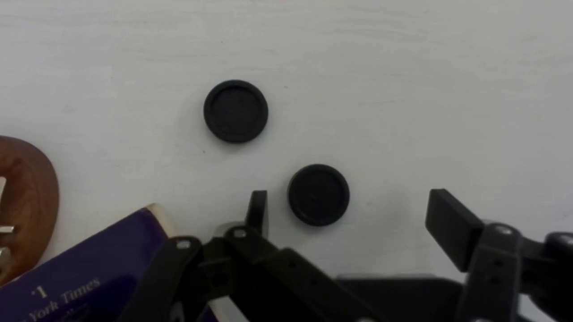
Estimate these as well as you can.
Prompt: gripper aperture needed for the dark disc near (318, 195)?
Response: About 3.1 centimeters.

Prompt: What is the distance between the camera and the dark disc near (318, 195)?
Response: About 16.3 centimeters.

